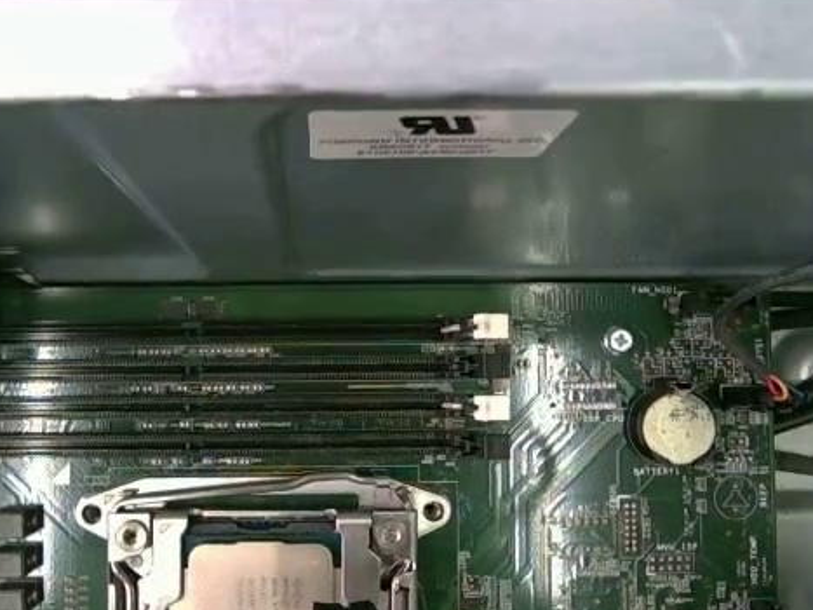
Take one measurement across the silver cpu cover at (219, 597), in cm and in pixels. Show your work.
True span ≈ 8.2 cm
Endpoints: (108, 599), (413, 595)
Apparent span = √((413 − 108)² + (599 − 595)²) = 305 px
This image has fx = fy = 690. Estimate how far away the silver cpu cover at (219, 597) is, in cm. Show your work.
Depth = focal length × true span ÷ apparent span = 690 × 8.2 ÷ 305 = 18.6 cm
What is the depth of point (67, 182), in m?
0.11
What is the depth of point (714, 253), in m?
0.16
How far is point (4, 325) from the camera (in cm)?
19.1
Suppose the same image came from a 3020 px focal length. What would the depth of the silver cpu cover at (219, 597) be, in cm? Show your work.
Depth = focal length × true span ÷ apparent span = 3020 × 8.2 ÷ 305 = 81.2 cm
